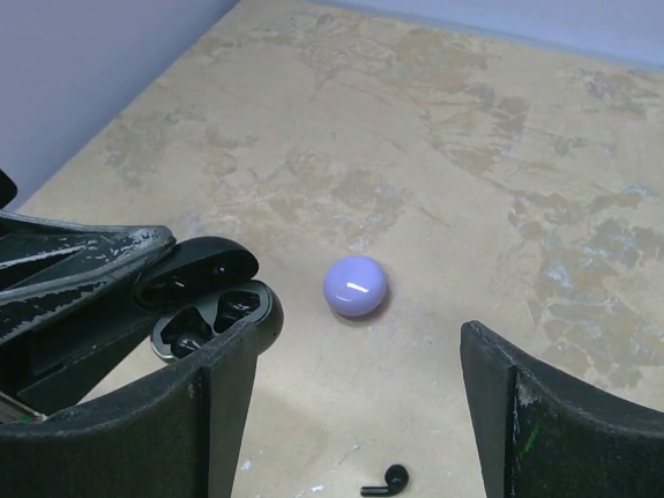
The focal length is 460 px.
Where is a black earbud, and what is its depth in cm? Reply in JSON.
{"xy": [396, 476], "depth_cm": 28.5}
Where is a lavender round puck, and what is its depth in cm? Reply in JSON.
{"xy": [356, 283], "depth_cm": 34.5}
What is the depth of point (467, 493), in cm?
28.2
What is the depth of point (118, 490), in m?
0.066
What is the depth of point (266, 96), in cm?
50.9
